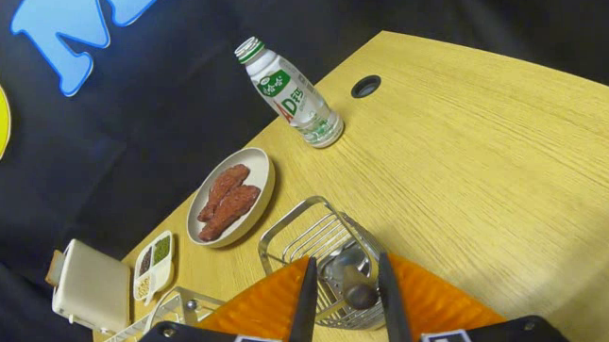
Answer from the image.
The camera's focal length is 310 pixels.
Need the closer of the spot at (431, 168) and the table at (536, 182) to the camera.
The table at (536, 182) is nearer.
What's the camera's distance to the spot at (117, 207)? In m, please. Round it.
The camera is 0.65 m from the spot at (117, 207).
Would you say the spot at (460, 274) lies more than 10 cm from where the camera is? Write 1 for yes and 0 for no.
1
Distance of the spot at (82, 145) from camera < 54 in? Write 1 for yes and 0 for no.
1
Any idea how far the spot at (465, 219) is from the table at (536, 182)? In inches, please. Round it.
Straight line: 3 in.
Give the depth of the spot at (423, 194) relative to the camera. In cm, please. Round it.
About 28 cm from the camera.
